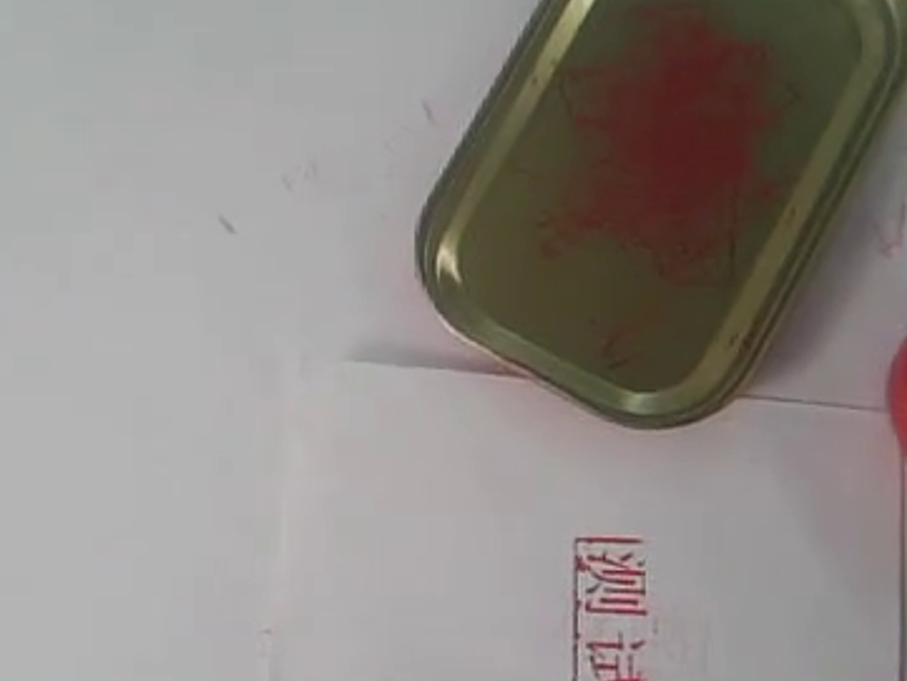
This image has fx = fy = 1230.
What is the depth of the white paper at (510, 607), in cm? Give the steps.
True size ≈ 14.1 cm
Edge pixels: (283, 587), (898, 643)
Size in the image = √((898 - 283)² + (643 - 587)²) = 618 px
Distance = focal length · true size / size in the image = 1230 · 14.1 / 618 = 28.1 cm
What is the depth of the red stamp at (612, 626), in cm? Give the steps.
True size ≈ 1.7 cm
Edge pixels: (574, 626), (649, 626)
Size in the image = 649 - 574 = 75 px
Distance = focal length · true size / size in the image = 1230 · 1.7 / 75 = 27.9 cm
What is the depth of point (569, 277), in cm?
29.7
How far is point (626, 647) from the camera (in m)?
0.28
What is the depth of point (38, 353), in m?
0.30
